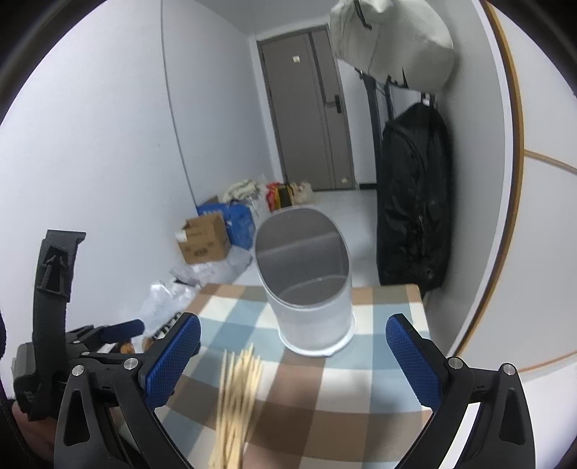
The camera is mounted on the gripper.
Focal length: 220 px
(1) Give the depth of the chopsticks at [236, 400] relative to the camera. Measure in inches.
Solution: 9.2
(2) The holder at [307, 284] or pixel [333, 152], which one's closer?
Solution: holder at [307, 284]
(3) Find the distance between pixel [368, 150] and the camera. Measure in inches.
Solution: 84.6
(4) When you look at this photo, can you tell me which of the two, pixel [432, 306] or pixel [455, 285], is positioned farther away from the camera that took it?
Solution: pixel [432, 306]
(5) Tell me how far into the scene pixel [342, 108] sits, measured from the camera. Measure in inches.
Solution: 78.2
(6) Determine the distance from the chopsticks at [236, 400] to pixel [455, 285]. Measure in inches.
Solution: 17.7
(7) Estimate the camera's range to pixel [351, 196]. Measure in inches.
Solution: 87.8
